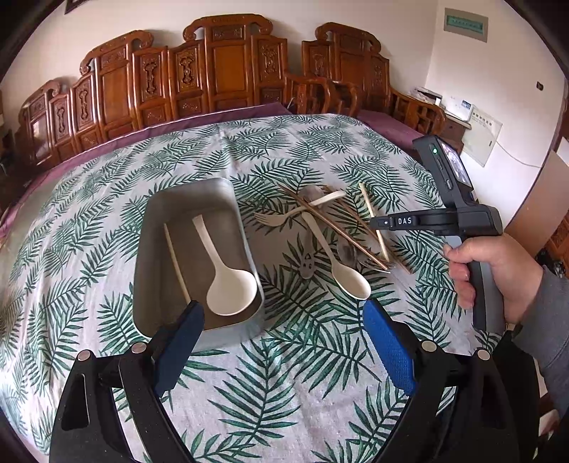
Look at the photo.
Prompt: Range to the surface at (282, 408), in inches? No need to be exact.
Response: 6

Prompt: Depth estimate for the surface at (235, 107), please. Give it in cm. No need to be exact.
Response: 108

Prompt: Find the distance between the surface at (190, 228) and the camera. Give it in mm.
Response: 288

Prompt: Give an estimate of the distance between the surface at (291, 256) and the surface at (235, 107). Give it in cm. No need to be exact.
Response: 118

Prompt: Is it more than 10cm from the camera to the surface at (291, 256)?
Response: yes

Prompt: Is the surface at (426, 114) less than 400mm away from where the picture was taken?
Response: no

